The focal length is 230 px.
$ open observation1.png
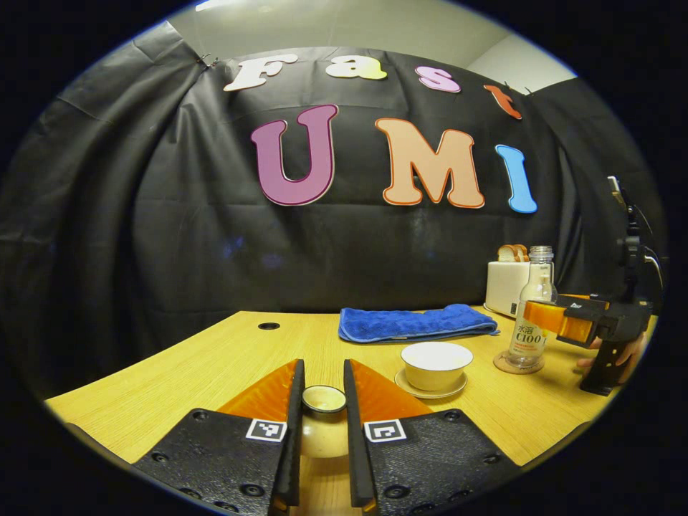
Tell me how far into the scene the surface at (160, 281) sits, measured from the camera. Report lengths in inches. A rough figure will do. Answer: 19
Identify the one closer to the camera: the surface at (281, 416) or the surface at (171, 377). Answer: surface at (281, 416)
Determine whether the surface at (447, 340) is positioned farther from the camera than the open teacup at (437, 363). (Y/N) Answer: Y
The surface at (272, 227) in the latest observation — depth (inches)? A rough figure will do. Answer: 24
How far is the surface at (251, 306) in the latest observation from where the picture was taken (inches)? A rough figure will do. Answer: 25
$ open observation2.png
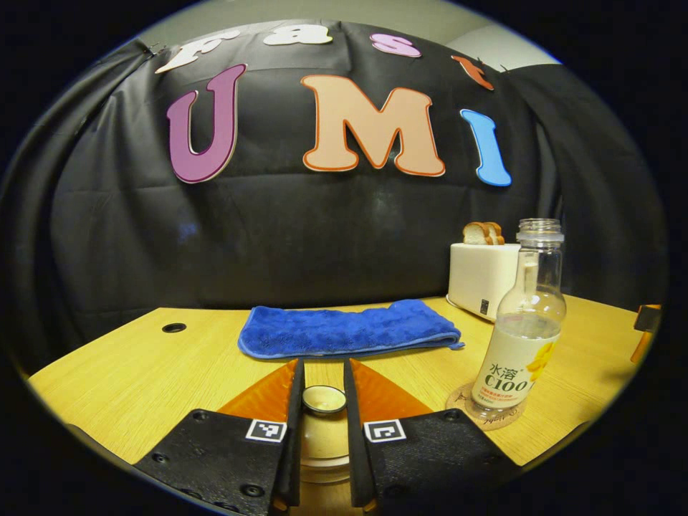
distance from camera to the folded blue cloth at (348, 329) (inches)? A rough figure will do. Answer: 12
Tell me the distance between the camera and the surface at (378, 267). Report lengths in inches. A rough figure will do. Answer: 20
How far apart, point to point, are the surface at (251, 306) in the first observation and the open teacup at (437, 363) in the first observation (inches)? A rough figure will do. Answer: 23
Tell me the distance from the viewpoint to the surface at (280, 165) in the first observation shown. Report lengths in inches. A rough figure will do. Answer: 22
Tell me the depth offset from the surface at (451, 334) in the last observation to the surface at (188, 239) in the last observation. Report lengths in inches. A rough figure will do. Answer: 6
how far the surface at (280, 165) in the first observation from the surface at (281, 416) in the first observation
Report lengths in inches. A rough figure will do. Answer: 25
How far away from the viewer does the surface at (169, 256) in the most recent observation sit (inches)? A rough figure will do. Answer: 17
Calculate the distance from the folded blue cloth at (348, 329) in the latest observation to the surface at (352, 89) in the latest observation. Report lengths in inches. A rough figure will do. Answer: 22
